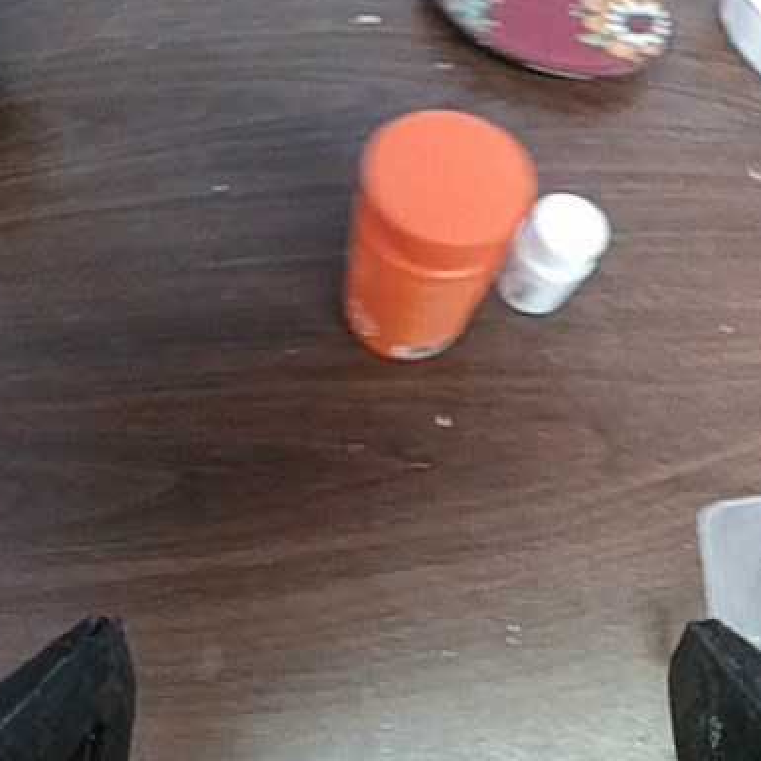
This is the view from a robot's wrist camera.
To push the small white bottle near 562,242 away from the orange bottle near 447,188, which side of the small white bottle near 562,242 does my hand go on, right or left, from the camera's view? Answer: left
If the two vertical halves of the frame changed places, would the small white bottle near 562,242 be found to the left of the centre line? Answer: yes
